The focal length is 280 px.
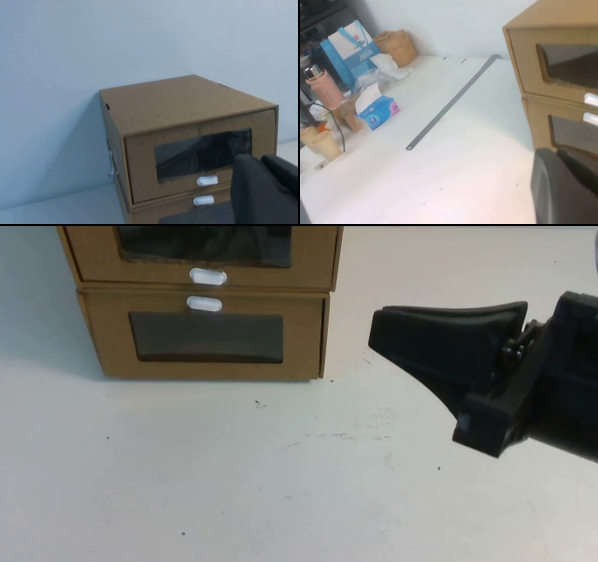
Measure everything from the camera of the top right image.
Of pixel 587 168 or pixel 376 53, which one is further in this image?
pixel 376 53

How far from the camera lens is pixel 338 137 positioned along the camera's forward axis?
3.535ft

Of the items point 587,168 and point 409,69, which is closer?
point 587,168

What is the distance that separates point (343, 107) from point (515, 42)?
0.838m

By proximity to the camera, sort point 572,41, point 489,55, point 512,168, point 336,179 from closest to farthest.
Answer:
point 572,41 < point 512,168 < point 336,179 < point 489,55

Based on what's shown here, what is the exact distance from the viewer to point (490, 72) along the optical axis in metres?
1.024

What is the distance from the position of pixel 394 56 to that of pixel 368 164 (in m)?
0.759

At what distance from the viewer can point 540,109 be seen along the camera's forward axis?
1.703 feet

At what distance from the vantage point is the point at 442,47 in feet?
4.361

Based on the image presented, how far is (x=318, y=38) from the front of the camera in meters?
2.216

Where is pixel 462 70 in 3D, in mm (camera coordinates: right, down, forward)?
(71, -180, 1139)

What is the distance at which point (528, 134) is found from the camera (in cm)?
67.1

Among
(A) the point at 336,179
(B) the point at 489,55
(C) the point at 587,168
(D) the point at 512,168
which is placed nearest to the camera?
(C) the point at 587,168

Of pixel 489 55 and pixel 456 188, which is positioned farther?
pixel 489 55

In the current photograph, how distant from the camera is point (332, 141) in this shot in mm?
959

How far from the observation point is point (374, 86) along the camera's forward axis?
1067 millimetres

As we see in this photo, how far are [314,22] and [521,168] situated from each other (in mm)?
1547

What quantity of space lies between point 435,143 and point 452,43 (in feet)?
2.004

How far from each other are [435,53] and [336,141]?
64.6 centimetres

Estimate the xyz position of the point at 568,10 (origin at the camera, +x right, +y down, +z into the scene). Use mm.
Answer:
(176, -150, 405)

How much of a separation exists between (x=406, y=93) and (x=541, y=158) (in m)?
1.108

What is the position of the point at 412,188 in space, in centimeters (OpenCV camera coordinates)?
(-7.9, 17.6, 67.7)

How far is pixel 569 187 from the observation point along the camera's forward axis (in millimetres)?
69
